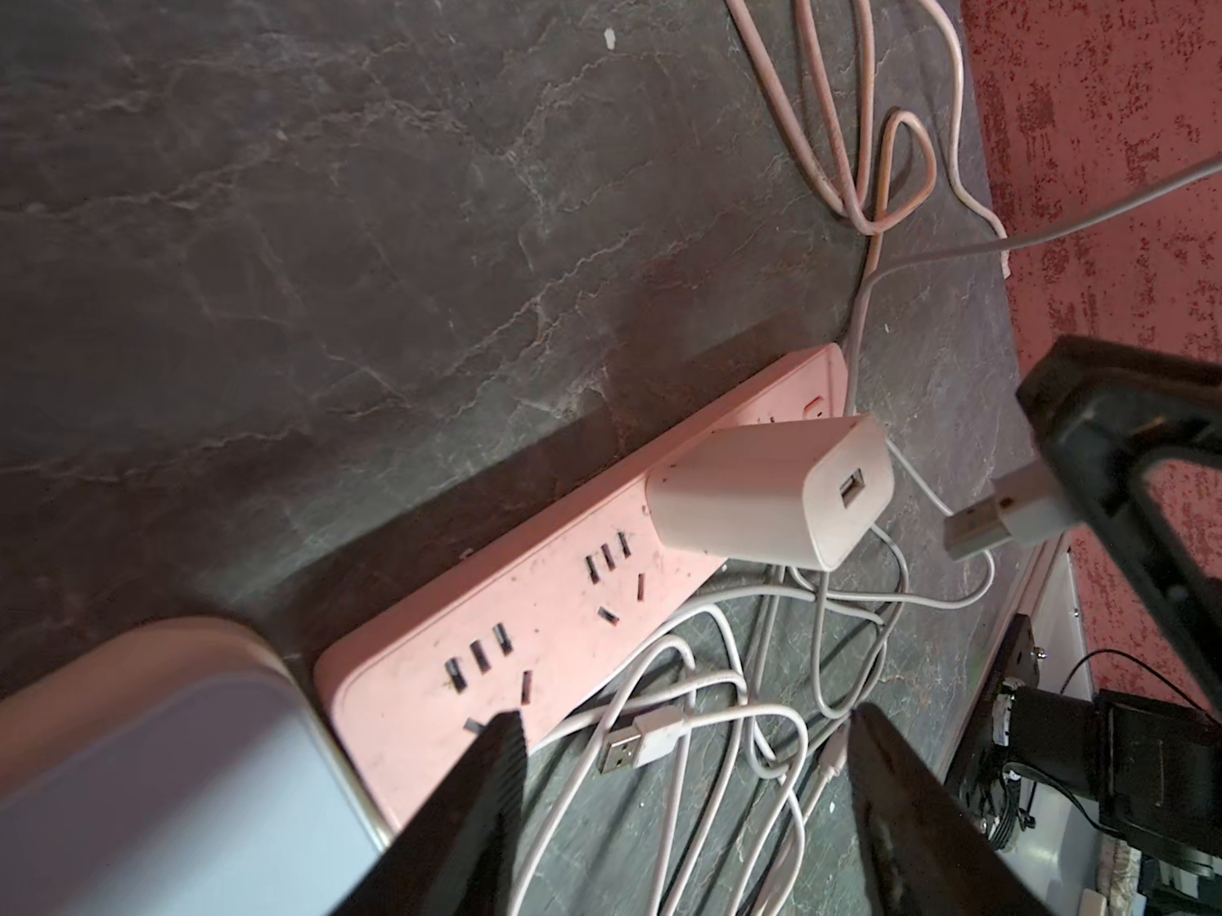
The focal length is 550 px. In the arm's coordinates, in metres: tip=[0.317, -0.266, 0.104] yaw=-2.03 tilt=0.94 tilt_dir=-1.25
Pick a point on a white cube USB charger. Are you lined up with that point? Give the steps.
White cube USB charger: at (770, 500)
Where the gripper would land if lowered straight down: (513, 659)
Gap right in the picture ≈ 0.041 m
Gap up in the picture ≈ 0.037 m
Picture right, in the arm's axes = (cos(yaw), sin(yaw)) = (cos(-2.03), sin(-2.03)) = (-0.443, -0.896)
Picture up, in the arm's axes = (-sin(yaw), cos(yaw)) = (0.896, -0.443)
Move = gap right × picture right + gap up × picture up = 0.041 × (-0.443, -0.896) + 0.037 × (0.896, -0.443) = (0.015, -0.053) m
Goal = tip + move = (0.317, -0.266) + (0.015, -0.053) = (0.332, -0.319) m
Distance to move = √(0.015² + (-0.053)²) = 0.055 m
Lined up (within 0.02 m)? 0.055 ≥ 0.02, so no
